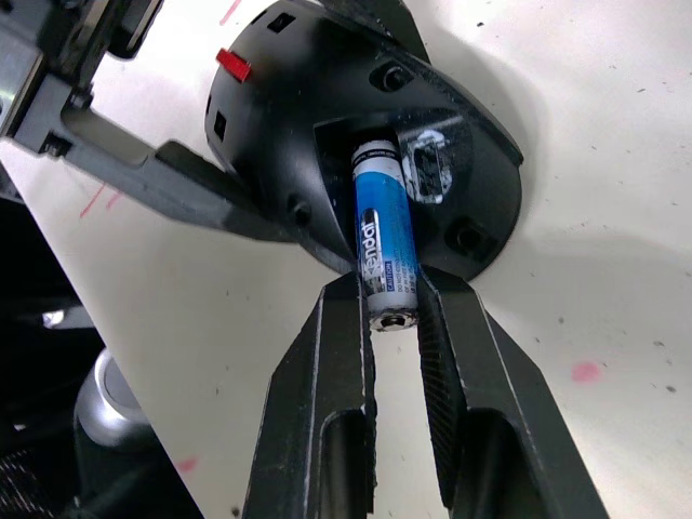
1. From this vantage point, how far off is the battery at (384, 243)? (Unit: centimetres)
9.6 cm
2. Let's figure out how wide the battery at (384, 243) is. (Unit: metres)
0.013 m
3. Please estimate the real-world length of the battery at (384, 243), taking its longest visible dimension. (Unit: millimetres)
47 mm
